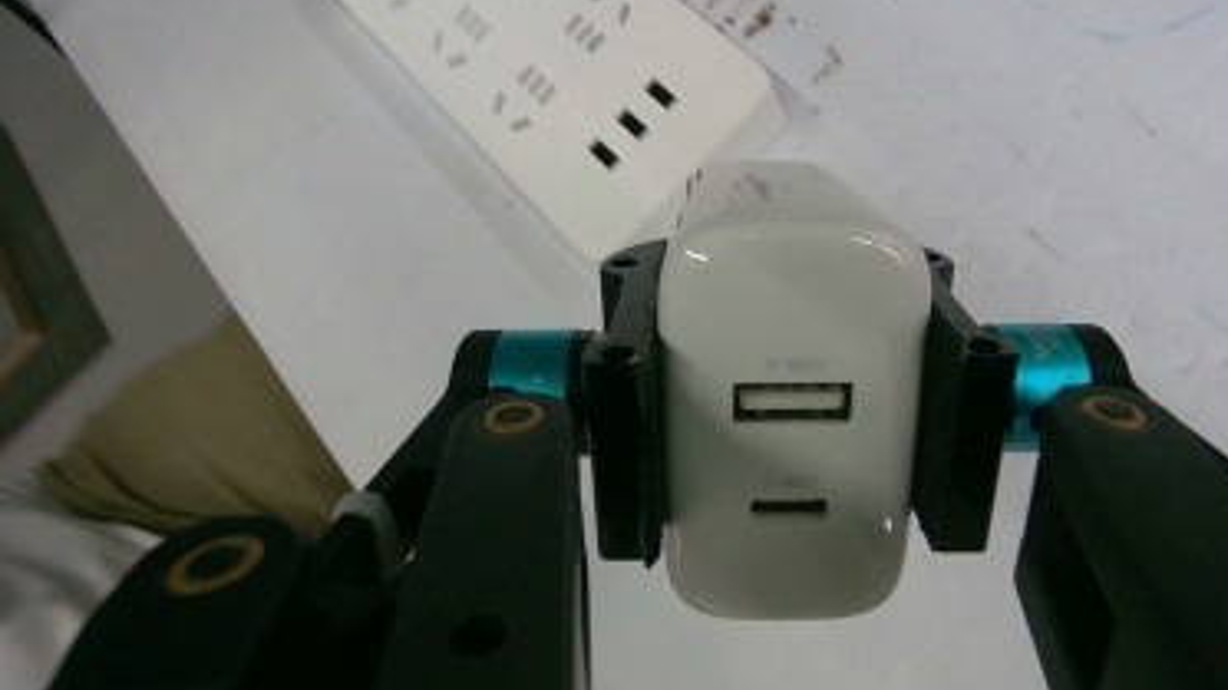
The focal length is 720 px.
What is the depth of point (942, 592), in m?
0.215
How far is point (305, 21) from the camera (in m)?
0.335
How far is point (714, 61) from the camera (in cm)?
23.9
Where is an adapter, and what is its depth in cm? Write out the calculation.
Position in the image: (793, 295)
Edge pixels: (665, 391), (919, 391)
Span in the image = 919 - 665 = 254 px
Actual span ≈ 3.2 cm
Depth = focal length · actual span / span in the image = 720 · 3.2 / 254 = 9.1 cm
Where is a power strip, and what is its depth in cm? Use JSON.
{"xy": [605, 94], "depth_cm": 24.8}
